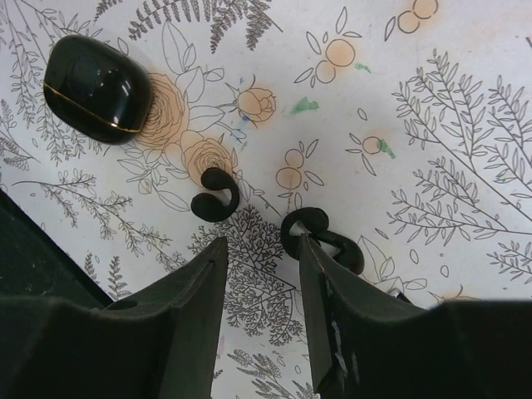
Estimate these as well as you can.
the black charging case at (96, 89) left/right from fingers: 78 mm to the left
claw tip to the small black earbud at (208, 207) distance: 37 mm
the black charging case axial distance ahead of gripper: 57 mm
